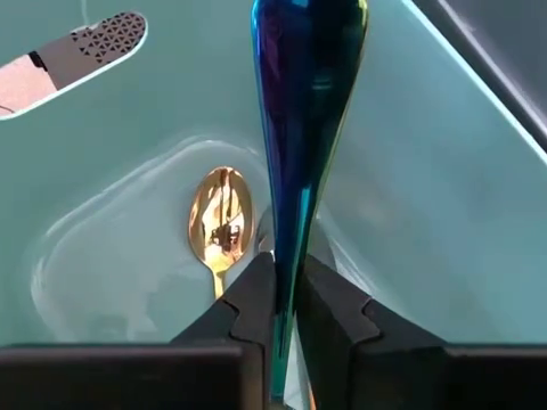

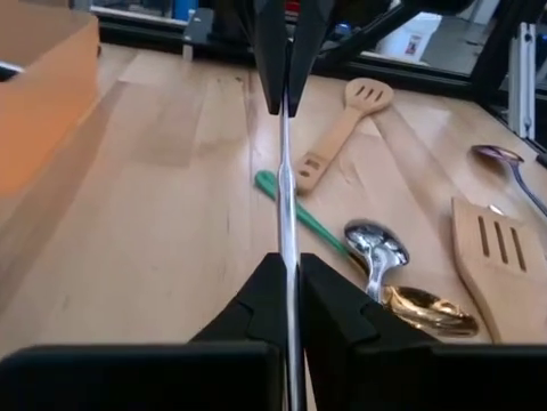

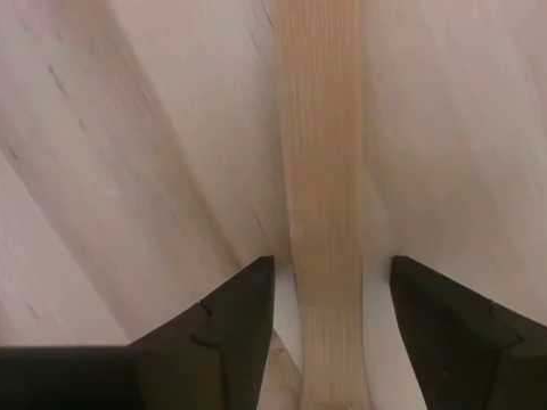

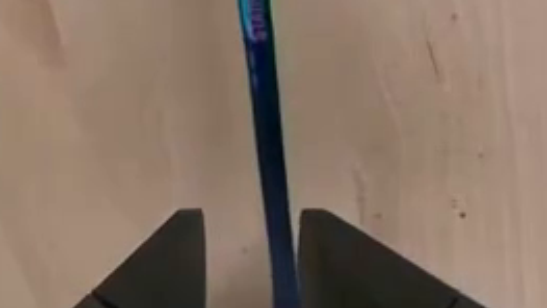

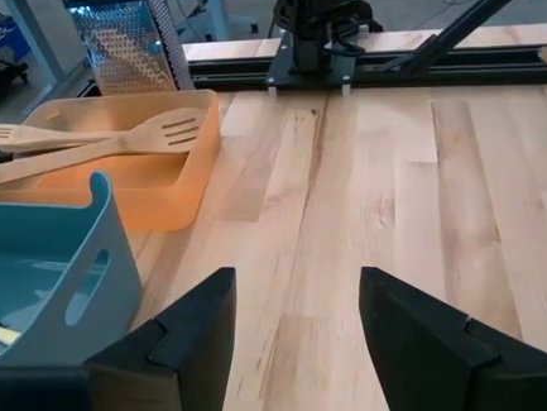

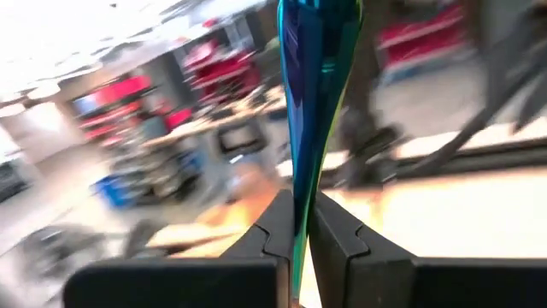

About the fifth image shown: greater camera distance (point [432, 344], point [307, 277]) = point [307, 277]
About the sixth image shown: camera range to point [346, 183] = 64.6cm
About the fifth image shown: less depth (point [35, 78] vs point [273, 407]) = point [273, 407]
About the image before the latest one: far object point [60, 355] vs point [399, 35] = point [399, 35]
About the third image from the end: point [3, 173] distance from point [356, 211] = 6.6cm
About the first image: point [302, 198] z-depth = 7.7cm
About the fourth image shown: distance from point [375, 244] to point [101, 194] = 5.5cm
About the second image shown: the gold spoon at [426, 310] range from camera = 20.6cm
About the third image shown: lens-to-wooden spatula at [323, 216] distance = 9.4cm
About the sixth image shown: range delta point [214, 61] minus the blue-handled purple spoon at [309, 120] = 383.0cm
